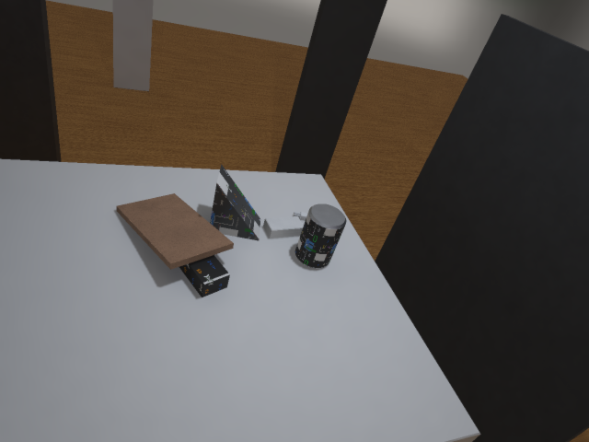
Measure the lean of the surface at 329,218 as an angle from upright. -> 90 degrees.
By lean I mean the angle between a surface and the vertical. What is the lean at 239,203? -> 42 degrees.
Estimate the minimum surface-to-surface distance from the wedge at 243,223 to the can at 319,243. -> 7.6cm.
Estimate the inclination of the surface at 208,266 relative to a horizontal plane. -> 0 degrees.
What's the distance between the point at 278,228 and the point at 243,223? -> 7.7cm.
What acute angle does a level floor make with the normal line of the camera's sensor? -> 36 degrees.
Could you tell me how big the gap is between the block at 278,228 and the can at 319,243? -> 2.5cm.
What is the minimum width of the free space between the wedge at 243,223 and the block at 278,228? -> 0.6cm.
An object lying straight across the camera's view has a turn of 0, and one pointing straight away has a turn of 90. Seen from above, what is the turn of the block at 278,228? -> 24 degrees.
